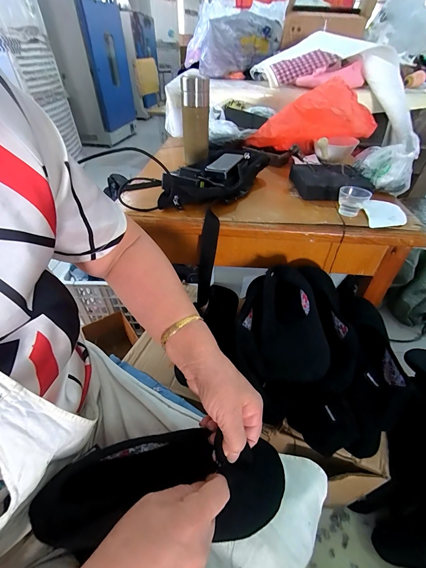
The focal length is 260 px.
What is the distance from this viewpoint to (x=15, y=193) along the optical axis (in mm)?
177

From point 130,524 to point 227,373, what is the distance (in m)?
0.147

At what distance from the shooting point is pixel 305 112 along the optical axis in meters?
0.656

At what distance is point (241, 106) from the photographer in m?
0.857

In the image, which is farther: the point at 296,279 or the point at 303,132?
the point at 303,132

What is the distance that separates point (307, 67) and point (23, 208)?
3.176 ft

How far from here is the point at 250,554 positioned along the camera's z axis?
26.6 cm

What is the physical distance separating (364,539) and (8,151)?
912mm

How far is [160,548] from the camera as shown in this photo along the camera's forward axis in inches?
7.69

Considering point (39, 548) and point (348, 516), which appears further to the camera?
point (348, 516)

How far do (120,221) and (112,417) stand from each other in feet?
0.842

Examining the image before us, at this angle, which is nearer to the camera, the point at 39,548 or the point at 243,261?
the point at 39,548

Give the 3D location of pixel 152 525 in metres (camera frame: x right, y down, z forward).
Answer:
(-0.048, 0.190, 0.205)

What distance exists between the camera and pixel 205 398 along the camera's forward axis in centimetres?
27.6

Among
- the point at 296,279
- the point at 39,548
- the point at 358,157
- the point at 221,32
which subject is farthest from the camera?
the point at 221,32

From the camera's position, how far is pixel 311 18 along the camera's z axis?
38.13 inches

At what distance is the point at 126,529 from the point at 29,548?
0.143 metres

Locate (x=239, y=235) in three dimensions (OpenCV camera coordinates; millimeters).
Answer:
(51, -93, 509)

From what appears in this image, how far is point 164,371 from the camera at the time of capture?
582 millimetres

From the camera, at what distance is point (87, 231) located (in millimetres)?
271

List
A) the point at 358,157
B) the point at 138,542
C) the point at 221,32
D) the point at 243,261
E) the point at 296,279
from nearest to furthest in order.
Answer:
the point at 138,542 → the point at 296,279 → the point at 243,261 → the point at 358,157 → the point at 221,32

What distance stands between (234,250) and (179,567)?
0.458m

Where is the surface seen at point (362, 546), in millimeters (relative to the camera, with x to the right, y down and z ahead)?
(330, 582, 572)
